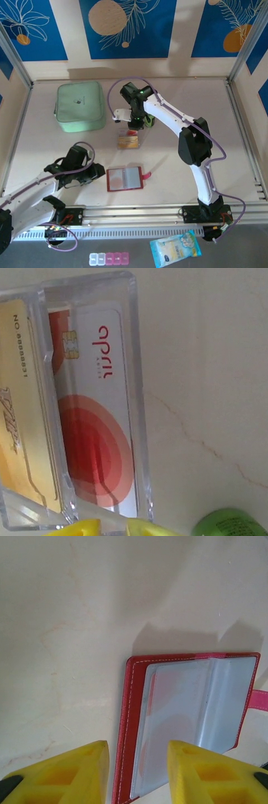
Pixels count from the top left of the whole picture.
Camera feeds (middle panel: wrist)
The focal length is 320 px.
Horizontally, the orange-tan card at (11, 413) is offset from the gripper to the left.
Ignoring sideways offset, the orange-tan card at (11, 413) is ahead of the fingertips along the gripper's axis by 0.061 metres.
